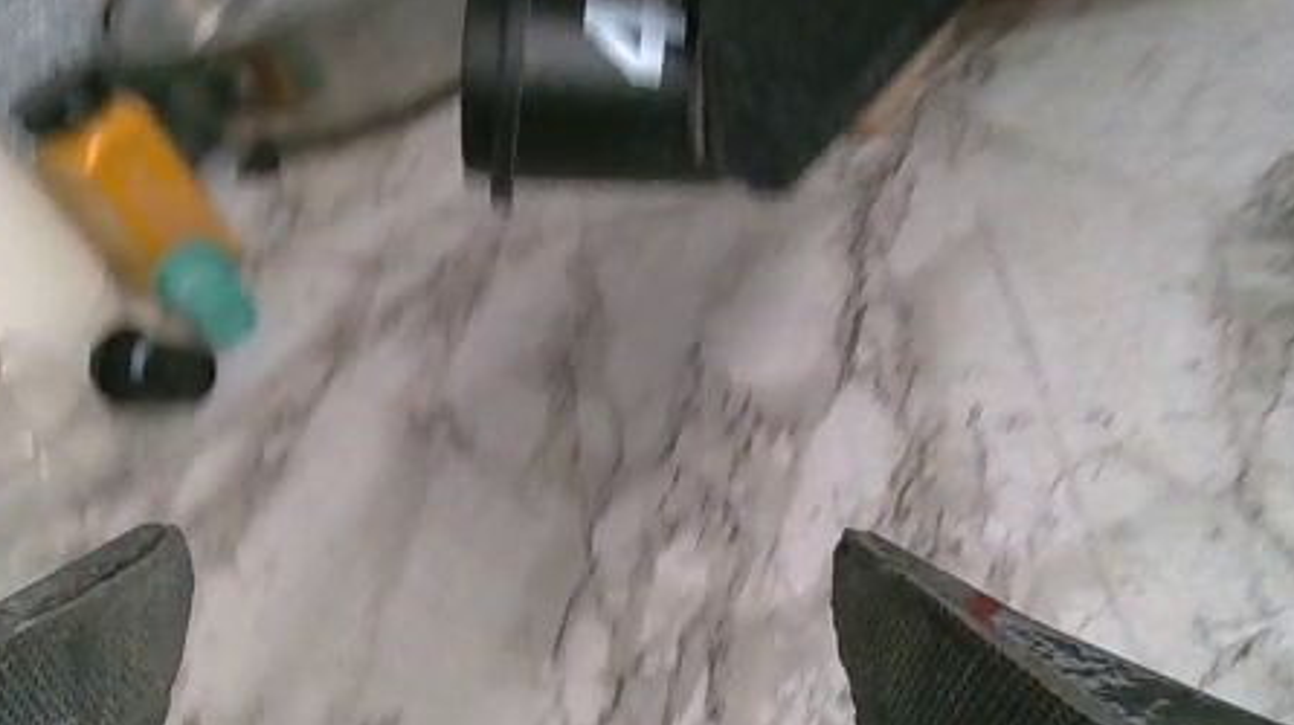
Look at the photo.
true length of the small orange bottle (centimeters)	10.8
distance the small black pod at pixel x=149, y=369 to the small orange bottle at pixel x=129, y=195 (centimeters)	8.3
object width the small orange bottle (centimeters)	5.2
